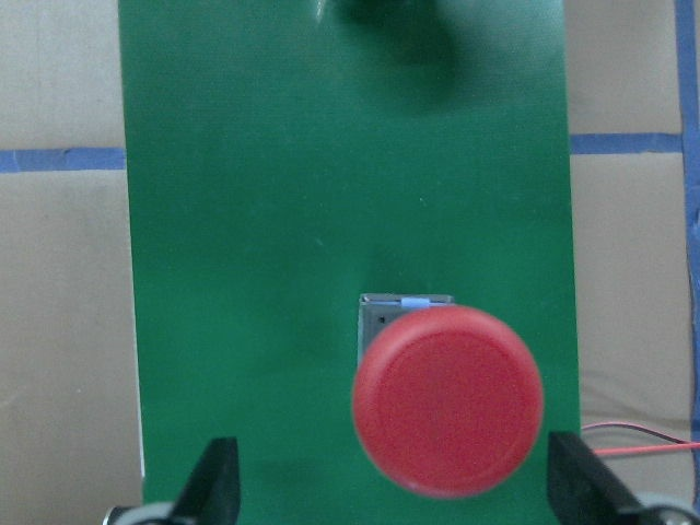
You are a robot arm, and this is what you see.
[request] Determine whether the red button is narrower than 100 mm. Answer yes or no.
[reply] Yes
[request] At what distance from the camera does the red button appear? I need it in millimetres.
[reply] About 123 mm from the camera.
